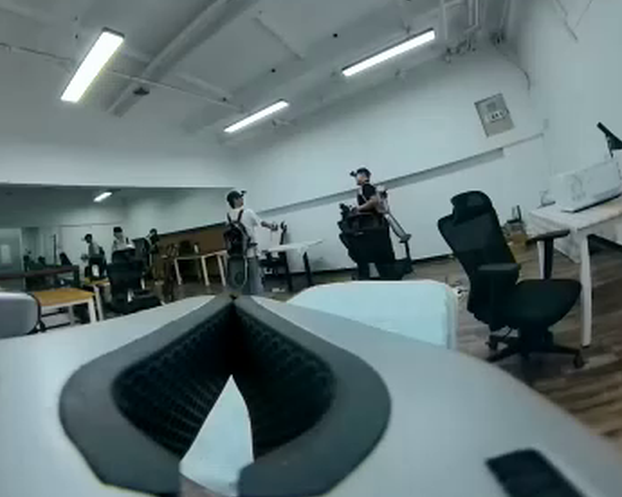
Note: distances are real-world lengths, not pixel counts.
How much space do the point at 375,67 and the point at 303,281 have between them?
12.888ft

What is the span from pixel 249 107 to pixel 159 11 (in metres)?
2.179

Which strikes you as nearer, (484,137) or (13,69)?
(13,69)

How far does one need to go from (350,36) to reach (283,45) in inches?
36.43

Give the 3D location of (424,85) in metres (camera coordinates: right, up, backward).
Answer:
(1.994, 2.493, -3.960)

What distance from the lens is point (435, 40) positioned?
10.548 feet

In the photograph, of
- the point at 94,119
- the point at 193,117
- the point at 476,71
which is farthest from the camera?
the point at 193,117

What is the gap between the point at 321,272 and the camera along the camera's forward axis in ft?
18.527

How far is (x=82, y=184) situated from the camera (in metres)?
2.942

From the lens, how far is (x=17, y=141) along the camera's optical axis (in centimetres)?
202.3

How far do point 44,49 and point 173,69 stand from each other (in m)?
1.697

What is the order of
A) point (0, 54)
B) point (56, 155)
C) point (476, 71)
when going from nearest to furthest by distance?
point (0, 54) → point (56, 155) → point (476, 71)

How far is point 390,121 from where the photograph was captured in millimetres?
4357

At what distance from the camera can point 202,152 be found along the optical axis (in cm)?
500.5

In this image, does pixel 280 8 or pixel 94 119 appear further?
pixel 94 119

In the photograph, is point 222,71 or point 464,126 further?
point 464,126

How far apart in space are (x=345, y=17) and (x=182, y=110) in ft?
10.158

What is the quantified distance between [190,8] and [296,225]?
4.326 meters

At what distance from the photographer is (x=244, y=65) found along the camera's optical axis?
3.198 metres

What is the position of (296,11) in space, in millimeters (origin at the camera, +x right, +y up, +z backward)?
(-13, 2634, -2375)

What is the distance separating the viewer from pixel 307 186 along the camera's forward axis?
5.287 meters

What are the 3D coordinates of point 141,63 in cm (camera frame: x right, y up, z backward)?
(-215.9, 236.3, -254.7)

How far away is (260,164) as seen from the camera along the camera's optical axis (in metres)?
5.583
